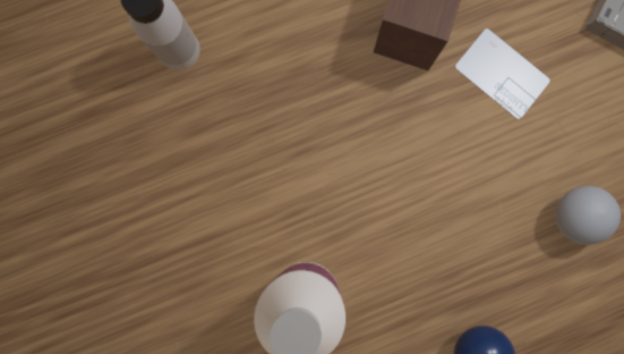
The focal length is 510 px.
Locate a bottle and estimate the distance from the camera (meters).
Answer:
[300,323], 0.296 meters

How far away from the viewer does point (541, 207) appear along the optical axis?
507mm

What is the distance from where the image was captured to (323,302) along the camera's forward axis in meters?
0.34

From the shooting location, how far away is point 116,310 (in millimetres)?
503

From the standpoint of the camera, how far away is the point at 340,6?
1.750ft

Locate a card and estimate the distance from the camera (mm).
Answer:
[502, 74], 522 mm

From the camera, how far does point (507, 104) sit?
51.8 centimetres

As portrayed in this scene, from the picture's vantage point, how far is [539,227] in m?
0.50

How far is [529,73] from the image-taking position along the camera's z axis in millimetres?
522

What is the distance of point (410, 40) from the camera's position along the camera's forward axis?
468mm
